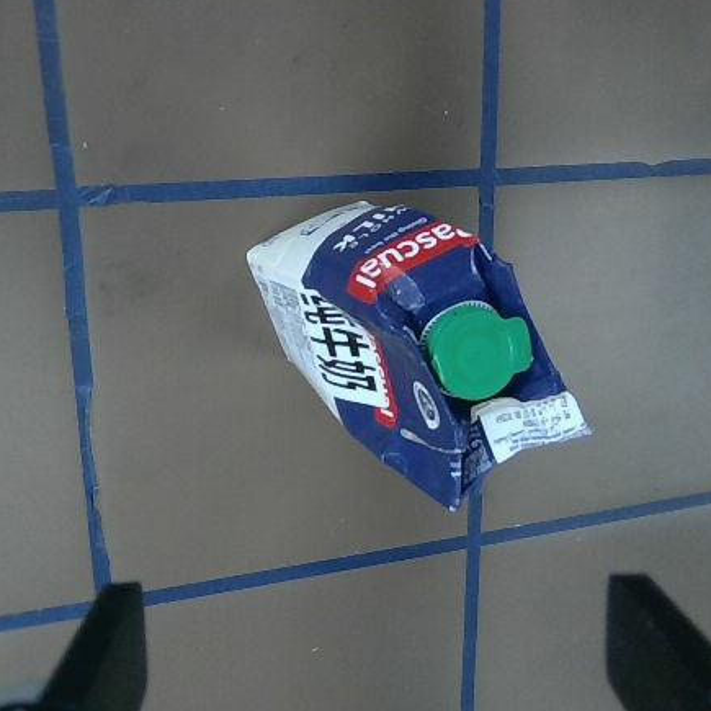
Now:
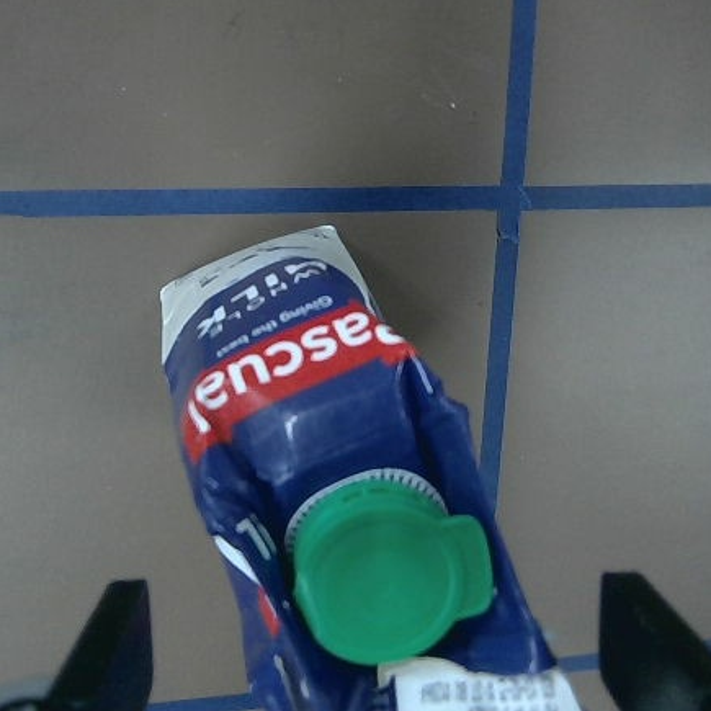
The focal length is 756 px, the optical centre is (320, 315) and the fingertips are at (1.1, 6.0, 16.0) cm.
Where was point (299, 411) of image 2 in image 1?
[423, 273]
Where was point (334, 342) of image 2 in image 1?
[434, 238]
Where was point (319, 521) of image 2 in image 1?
[441, 325]
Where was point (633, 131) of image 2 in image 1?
[568, 127]
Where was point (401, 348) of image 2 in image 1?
[472, 239]
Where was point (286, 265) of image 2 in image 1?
[383, 208]
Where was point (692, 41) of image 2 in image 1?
[605, 63]
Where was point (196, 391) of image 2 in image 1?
[361, 269]
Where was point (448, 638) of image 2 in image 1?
[509, 386]
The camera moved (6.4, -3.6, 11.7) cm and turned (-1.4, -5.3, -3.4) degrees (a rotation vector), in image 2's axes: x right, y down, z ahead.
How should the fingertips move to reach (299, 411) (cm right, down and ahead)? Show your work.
Match in image 1: (423, 273)
Lens distortion: small
With the camera's turn undone = (423, 273) rotated by (1.4, 5.3, 3.4) degrees = (498, 262)
Disparity in x = 498 - 299 = 199 px
Pixels from centre = 498 - 320 = 178 px
Depth = (focal length * move right - pixels from centre * move ahead) / disparity = (756 * 6.4 - 178 * 11.7) / 199 = (4838.4 - 2082.6) / 199 = 2755.8 / 199 = 13.8 cm
Right of the camera = (x - centre x) * depth / focal length = (299 - 320) * 13.8 / 756 = -0.4 cm
Down from the camera = (y - centre y) * depth / focal length = (411 - 315) * 13.8 / 756 = 1.8 cm
Offset = (right, down, depth) - fingertips = (-0.4, 1.8, 13.8) - (1.1, 6.0, 16.0) = (-1.5, -4.2, -2.2) cm
Between the fingers? no
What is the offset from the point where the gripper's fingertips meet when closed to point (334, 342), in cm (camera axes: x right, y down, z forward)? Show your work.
Match in image 1: (434, 238)
Lens distortion: small
With the camera's turn undone = (434, 238) rotated by (1.4, 5.3, 3.4) degrees = (512, 227)
Disparity in x = 512 - 334 = 178 px
Pixels from centre = 512 - 320 = 192 px
Depth = (focal length * move right - pixels from centre * move ahead) / disparity = (756 * 6.4 - 192 * 11.7) / 178 = (4838.4 - 2246.4) / 178 = 2592 / 178 = 14.6 cm
Right of the camera = (x - centre x) * depth / focal length = (334 - 320) * 14.6 / 756 = 0.3 cm
Down from the camera = (y - centre y) * depth / focal length = (342 - 315) * 14.6 / 756 = 0.5 cm
Offset = (right, down, depth) - fingertips = (0.3, 0.5, 14.6) - (1.1, 6.0, 16.0) = (-0.8, -5.5, -1.4) cm
Between the fingers? no
